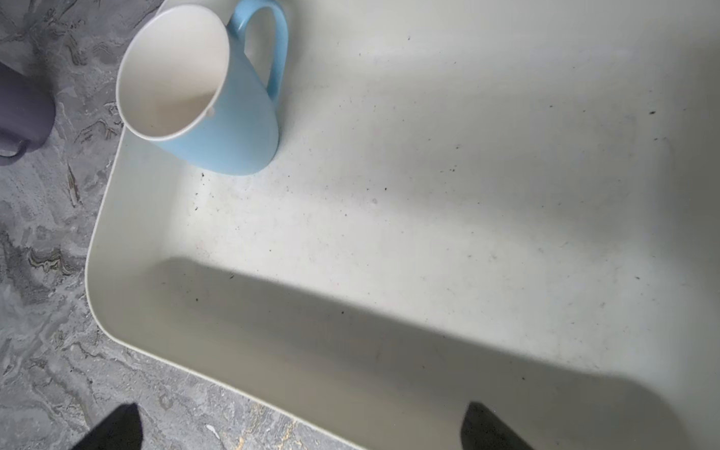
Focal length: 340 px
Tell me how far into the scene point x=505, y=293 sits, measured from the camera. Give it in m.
0.236 m.

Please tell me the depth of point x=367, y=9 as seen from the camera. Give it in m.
0.246 m.

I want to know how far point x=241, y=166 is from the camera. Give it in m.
0.250 m.

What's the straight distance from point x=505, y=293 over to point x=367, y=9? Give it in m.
0.202 m.

